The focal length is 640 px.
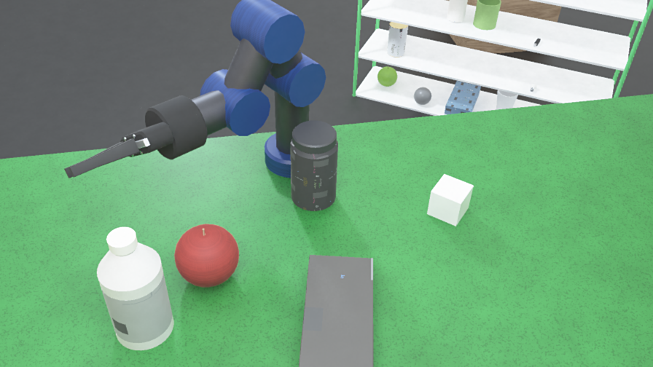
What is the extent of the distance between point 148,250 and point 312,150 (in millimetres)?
267

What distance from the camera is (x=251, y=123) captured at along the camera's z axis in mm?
893

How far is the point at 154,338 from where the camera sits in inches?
30.13

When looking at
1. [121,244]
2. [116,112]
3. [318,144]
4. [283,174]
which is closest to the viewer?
[121,244]

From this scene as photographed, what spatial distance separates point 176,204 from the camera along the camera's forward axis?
3.161 ft

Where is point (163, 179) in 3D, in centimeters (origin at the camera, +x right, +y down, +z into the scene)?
(-25.4, -0.6, 100.5)

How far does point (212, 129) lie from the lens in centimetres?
86.3

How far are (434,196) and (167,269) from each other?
0.389 m

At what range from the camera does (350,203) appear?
0.974 m

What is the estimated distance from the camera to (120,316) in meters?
0.730

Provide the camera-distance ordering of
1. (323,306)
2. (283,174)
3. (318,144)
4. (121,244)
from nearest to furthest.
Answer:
(121,244), (323,306), (318,144), (283,174)

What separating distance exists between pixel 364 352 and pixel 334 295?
0.089 metres

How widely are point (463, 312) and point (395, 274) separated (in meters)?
0.103

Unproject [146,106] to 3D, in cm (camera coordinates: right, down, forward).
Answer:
(-66.8, -28.5, 238.5)

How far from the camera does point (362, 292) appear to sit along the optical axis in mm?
802

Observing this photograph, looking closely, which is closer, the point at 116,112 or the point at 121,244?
the point at 121,244

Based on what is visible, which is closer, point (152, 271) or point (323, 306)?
point (152, 271)

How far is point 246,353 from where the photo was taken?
0.772 metres

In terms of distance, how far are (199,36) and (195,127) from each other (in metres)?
2.083

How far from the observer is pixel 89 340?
2.559 ft

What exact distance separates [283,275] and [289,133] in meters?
0.229

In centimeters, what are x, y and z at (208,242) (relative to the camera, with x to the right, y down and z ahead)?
(-14.7, 7.4, 80.4)

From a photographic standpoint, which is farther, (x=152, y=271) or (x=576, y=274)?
(x=576, y=274)
